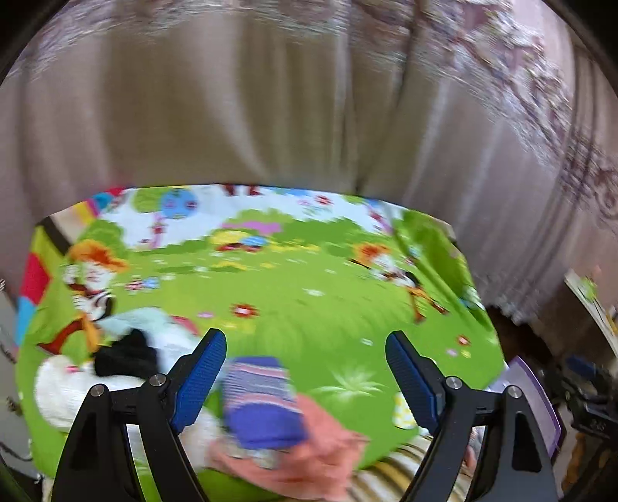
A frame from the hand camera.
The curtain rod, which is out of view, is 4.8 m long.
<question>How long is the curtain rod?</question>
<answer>4.8 m</answer>
<question>The pink cloth at (309, 460) is less than 7.1 cm from camera, true?</question>
<answer>nope</answer>
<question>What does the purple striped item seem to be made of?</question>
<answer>knitted fabric</answer>
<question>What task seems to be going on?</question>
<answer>The robot seems to be sorting or picking up clothes.</answer>
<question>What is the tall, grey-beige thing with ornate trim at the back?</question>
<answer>a curtain</answer>
